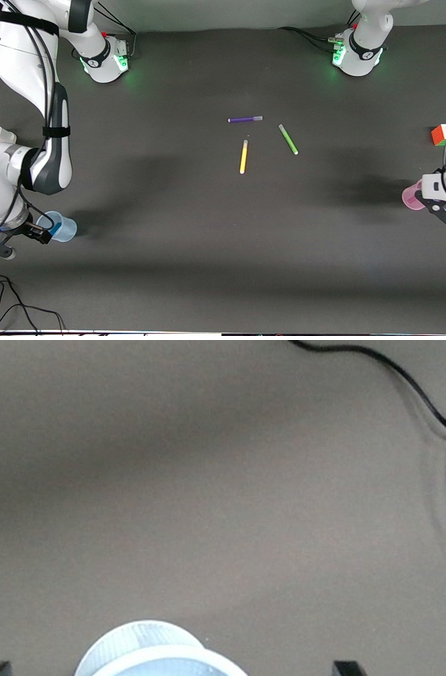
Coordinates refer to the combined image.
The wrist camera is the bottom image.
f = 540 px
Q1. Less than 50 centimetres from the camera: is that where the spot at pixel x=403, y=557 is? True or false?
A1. true

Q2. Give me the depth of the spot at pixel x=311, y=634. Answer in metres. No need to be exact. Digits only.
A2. 0.34

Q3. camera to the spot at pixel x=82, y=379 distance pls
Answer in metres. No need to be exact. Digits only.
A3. 0.31

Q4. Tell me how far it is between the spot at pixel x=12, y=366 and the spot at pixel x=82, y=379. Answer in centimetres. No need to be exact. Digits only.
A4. 4

